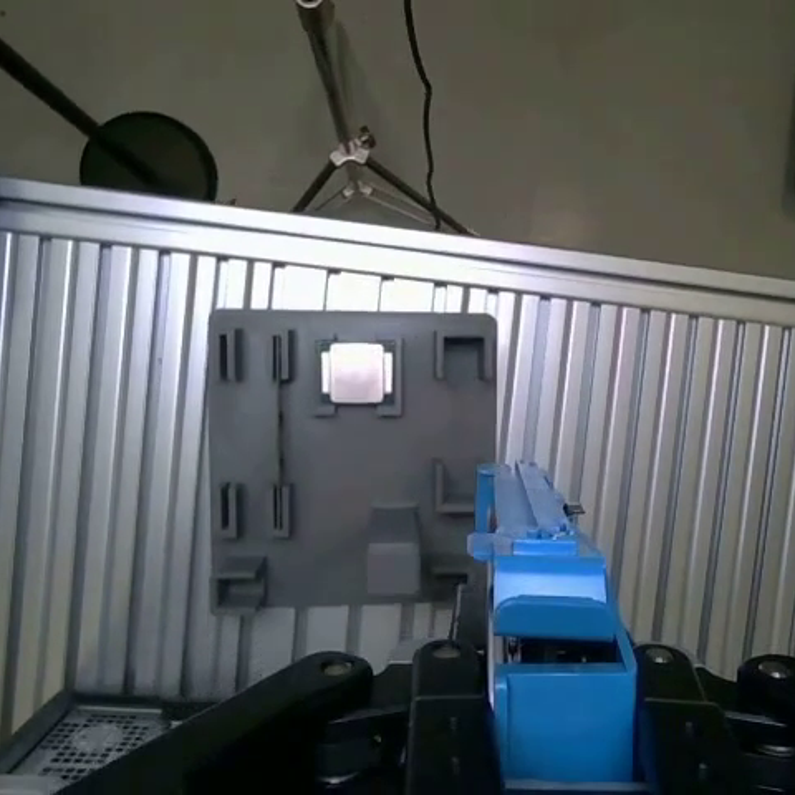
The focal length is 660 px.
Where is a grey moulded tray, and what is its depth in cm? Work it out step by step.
Location: (353, 418)
Endpoints: (352, 313), (352, 603)
Apparent size = 603 - 313 = 290 px
Real size ~ 21.2 cm
Depth = focal length * real size / apparent size = 660 * 21.2 / 290 = 48.2 cm
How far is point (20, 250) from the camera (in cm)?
45.0
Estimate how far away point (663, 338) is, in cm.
51.6
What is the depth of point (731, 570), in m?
0.526
